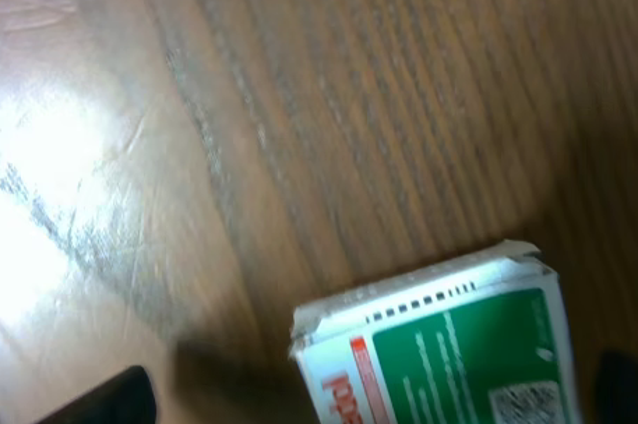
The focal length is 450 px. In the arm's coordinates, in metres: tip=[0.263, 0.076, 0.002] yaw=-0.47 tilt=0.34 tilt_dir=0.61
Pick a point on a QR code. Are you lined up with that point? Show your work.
QR code: pixel (527, 405)
Going straight down, the gripper lands at: (362, 397)
Gap right in the image ≈ 0.033 m
Gap up in the image ≈ 0.000 m
Image right, in the arm's axes = (cos(yaw), sin(yaw)) = (cos(-0.47), sin(-0.47)) = (0.892, -0.453)
Image up, in the arm's axes = (-sin(yaw), cos(yaw)) = (0.453, 0.892)
Move = gap right · image right + gap up · image up = 0.033 · (0.892, -0.453) + 0.000 · (0.453, 0.892) = (0.029, -0.015) m
Target = tip + move = (0.263, 0.076) + (0.029, -0.015) = (0.292, 0.061) m
Distance to move = √(0.029² + (-0.015)²) = 0.033 m
Lined up (within 0.02 m)? 0.033 ≥ 0.02, so no
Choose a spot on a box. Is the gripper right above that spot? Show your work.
Box: pixel (430, 352)
Going straight down, the gripper lands at: (362, 397)
Gap right in the image ≈ 0.012 m
Gap up in the image ≈ 0.012 m
Image right, in the arm's axes = (cos(yaw), sin(yaw)) = (cos(-0.47), sin(-0.47)) = (0.892, -0.453)
Image up, in the arm's axes = (-sin(yaw), cos(yaw)) = (0.453, 0.892)
Move = gap right · image right + gap up · image up = 0.012 · (0.892, -0.453) + 0.012 · (0.453, 0.892) = (0.016, 0.005) m
Target = tip + move = (0.263, 0.076) + (0.016, 0.005) = (0.279, 0.081) m
Distance to move = √(0.016² + 0.005²) = 0.017 m
Lined up (within 0.02 m)? 0.017 < 0.02, so yes
